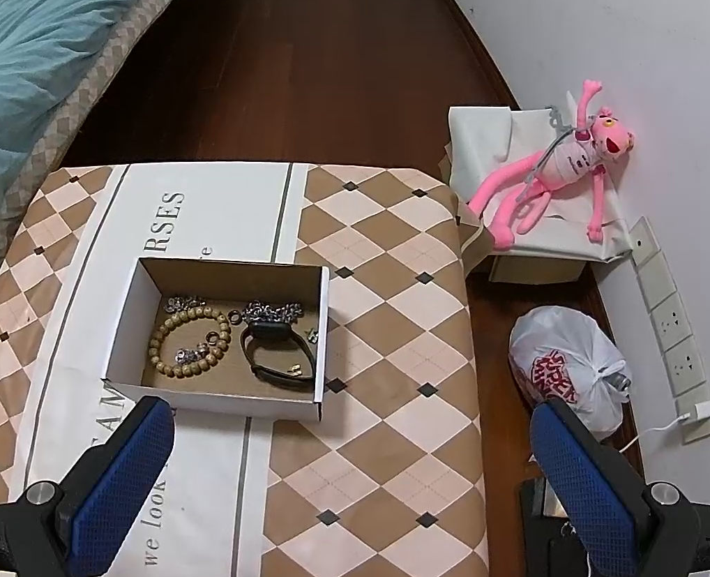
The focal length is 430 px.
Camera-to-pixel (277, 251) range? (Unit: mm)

around 450mm

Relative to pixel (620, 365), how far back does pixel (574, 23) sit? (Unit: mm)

around 145mm

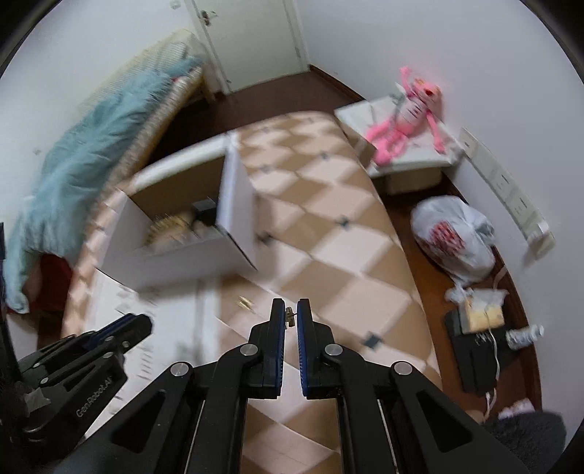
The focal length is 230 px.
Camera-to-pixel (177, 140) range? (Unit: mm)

around 1498mm

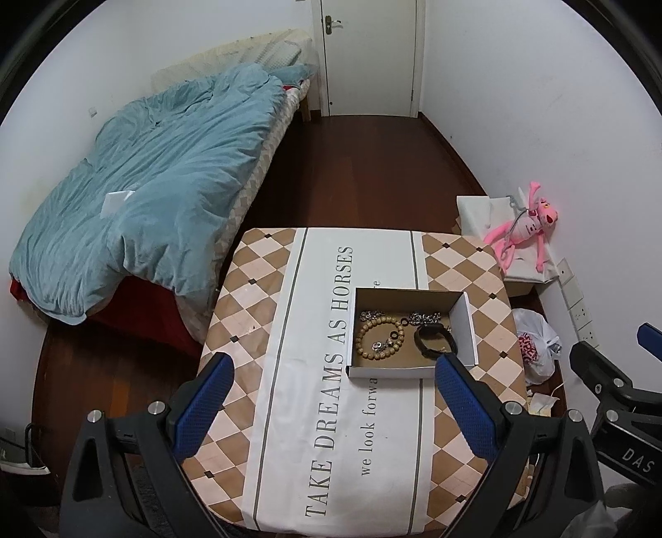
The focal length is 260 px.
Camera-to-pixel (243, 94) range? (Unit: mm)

around 891mm

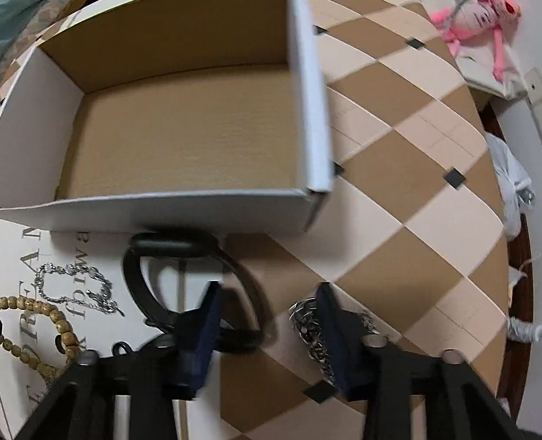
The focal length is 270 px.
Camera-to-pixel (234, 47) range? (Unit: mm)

around 145mm

